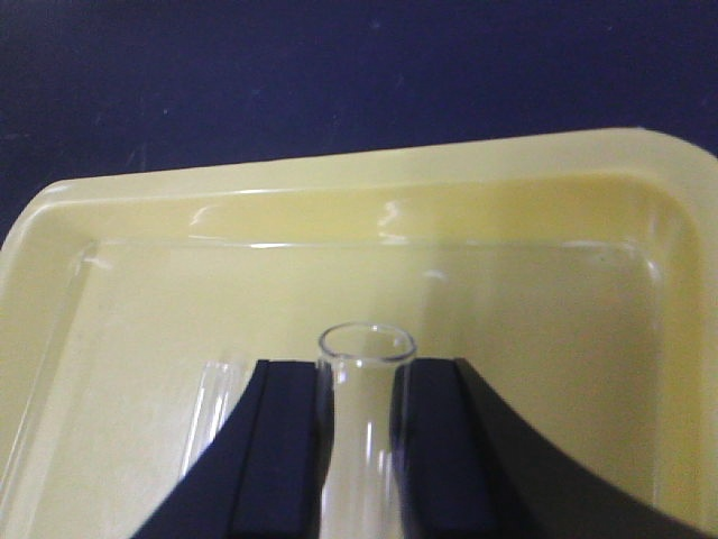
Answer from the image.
The surface at (18, 207) and the surface at (543, 325) sit about 35cm from each other.
Ranking the surface at (481, 291) and the surface at (286, 298) by depth, the farther comes out as the surface at (286, 298).
The camera sees the surface at (426, 338) at a depth of 19cm.
The surface at (157, 70) appears at a camera distance of 34cm.
The Euclidean distance from the surface at (426, 338) to the surface at (286, 298) measures 7cm.
In this image, the depth of the surface at (375, 373) is roughly 12cm.
Between the surface at (18, 207) and the surface at (543, 325), the one more in the foreground is the surface at (543, 325).
